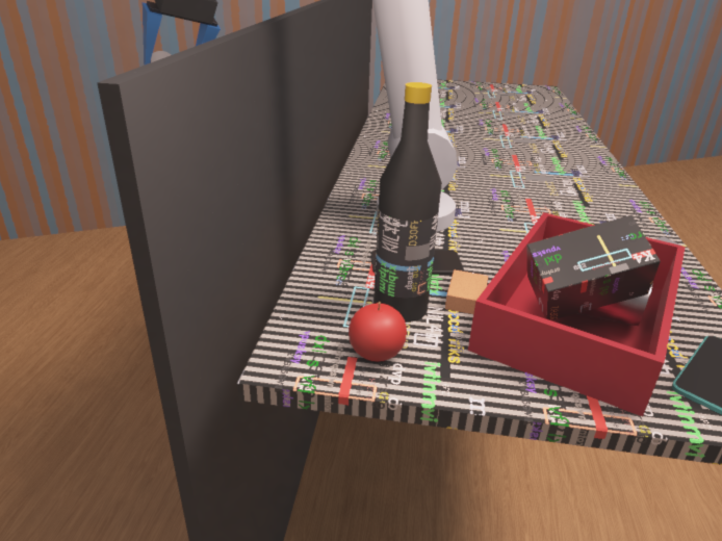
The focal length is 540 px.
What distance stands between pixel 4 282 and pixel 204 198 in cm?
212.9

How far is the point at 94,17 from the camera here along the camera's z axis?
90.17 inches

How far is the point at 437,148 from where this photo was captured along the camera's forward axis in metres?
0.879

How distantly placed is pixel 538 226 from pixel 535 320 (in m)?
0.252

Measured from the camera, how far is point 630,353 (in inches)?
22.41

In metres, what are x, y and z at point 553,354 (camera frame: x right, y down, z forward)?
(0.218, 0.094, 0.618)

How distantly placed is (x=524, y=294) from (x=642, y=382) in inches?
9.21

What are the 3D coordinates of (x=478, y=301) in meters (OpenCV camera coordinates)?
(0.138, 0.036, 0.640)

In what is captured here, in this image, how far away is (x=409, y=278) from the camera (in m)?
0.689

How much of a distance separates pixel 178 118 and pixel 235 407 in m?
0.480

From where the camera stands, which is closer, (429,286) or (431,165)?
(431,165)

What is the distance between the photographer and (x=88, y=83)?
241.0 cm

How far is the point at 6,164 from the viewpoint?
2.459 m

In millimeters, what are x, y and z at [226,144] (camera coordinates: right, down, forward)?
(-176, -165, 701)

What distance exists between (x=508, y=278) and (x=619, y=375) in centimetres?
18.8

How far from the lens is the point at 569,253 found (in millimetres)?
632

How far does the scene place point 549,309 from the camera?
65.1 centimetres

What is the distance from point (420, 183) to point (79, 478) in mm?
1376

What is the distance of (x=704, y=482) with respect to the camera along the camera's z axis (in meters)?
1.556
